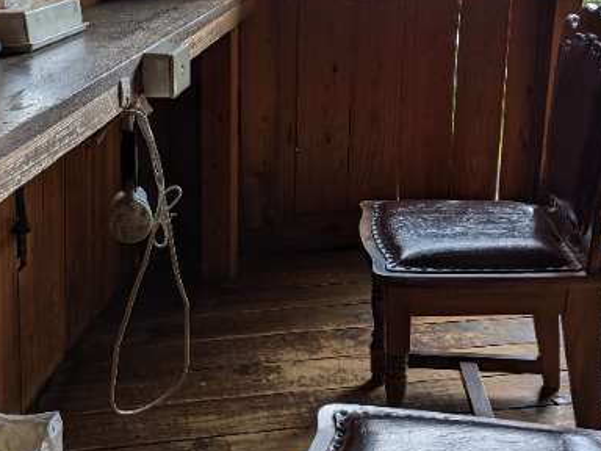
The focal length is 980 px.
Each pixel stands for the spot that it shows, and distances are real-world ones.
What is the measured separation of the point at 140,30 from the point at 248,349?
3.35 ft

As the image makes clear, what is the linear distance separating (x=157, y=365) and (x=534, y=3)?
5.75 ft

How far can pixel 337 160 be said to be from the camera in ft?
11.0

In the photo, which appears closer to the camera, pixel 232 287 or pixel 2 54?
pixel 2 54

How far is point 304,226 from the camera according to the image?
3.39 m

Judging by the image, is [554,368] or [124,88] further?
[554,368]

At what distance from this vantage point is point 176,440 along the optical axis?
2.25 metres

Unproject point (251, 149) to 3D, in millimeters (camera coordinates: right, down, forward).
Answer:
(-165, -254, 3263)

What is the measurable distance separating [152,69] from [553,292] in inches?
38.4

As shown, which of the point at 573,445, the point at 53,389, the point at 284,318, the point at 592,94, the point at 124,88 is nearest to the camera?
the point at 573,445

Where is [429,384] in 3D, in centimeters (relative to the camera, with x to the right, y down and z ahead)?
(33, 40, 254)

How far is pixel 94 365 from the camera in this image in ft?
8.46

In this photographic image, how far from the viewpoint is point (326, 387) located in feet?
8.19

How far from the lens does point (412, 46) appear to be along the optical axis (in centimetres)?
325

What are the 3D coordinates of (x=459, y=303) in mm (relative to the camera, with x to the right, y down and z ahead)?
(340, 164, 2132)

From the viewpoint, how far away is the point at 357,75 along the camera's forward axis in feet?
10.7

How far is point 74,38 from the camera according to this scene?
6.29 ft

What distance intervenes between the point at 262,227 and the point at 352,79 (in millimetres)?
593

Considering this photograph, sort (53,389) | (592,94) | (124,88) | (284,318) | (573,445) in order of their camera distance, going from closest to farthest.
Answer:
(573,445) < (124,88) < (592,94) < (53,389) < (284,318)

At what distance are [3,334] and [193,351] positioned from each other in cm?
66

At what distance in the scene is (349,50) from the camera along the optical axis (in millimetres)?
3214

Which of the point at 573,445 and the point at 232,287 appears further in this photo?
the point at 232,287

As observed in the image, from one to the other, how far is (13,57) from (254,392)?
1119 millimetres
